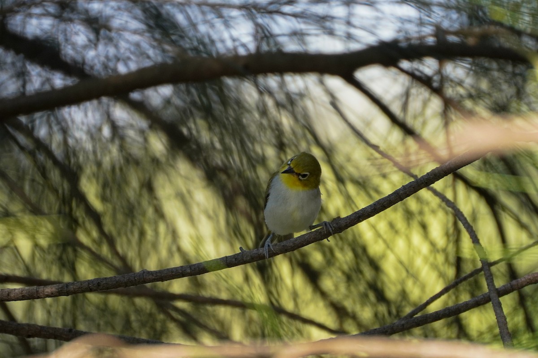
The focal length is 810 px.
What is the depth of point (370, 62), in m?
0.53
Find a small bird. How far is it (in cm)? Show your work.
Location: (293, 199)
Endpoints: (267, 257), (308, 153)
Size in the image = √((308 - 267)² + (257 - 153)²) = 112 px
Physical size ≈ 8.0 cm
Depth = focal length · physical size / size in the image = 810 · 8.0 / 112 = 57.9 cm
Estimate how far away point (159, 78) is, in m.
0.52
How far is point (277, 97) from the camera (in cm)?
53.6
